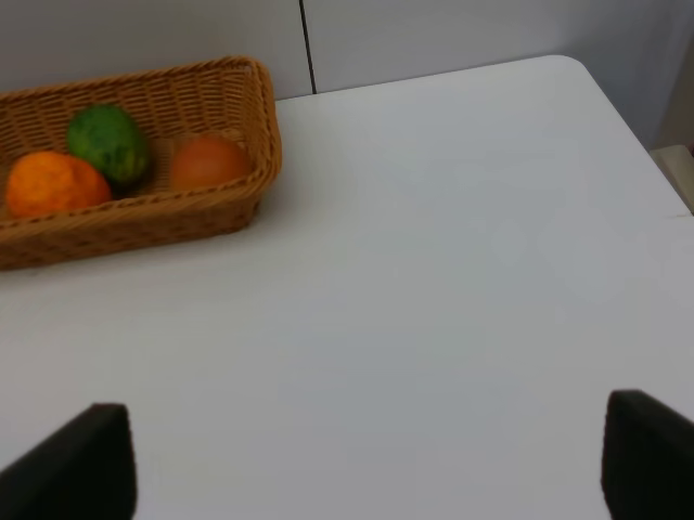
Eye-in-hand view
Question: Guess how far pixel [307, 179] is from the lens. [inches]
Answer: 23.1

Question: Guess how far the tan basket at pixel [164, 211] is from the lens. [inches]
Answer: 18.9

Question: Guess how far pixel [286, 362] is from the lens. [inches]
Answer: 17.7

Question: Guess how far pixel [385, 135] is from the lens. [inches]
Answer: 24.5

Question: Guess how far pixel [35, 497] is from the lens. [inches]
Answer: 3.5

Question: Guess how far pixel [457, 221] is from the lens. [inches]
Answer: 20.9

